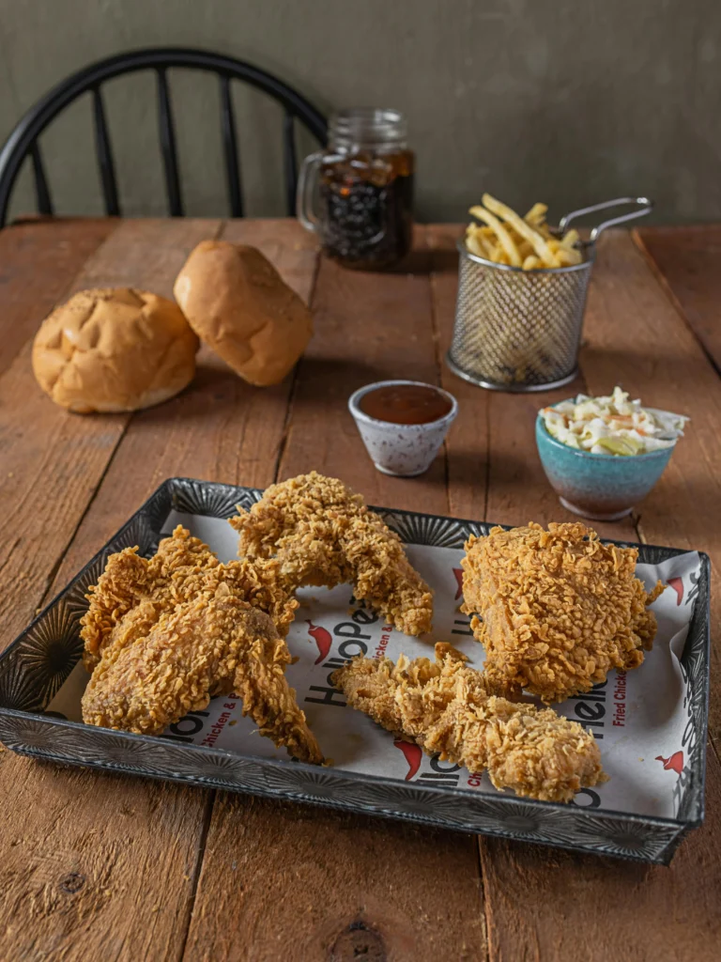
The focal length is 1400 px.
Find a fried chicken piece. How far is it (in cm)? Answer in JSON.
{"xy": [474, 723], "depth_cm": 66.0}
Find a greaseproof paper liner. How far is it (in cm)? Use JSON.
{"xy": [364, 748], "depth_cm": 67.4}
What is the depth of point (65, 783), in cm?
67.2
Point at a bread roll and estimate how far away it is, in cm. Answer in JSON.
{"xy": [114, 351], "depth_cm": 94.0}
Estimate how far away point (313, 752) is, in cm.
66.2
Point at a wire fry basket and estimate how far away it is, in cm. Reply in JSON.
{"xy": [525, 315], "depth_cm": 97.5}
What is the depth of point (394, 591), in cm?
74.7
